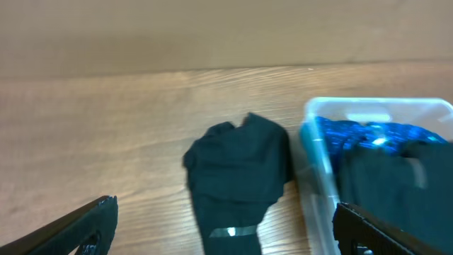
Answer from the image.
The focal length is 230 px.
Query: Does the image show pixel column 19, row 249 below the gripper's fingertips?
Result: Yes
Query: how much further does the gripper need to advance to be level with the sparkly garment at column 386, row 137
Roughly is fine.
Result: Approx. 23 cm
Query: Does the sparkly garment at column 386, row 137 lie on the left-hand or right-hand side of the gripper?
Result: Right
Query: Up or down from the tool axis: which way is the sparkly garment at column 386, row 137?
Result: Down
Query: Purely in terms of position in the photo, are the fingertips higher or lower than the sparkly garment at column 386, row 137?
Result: Lower
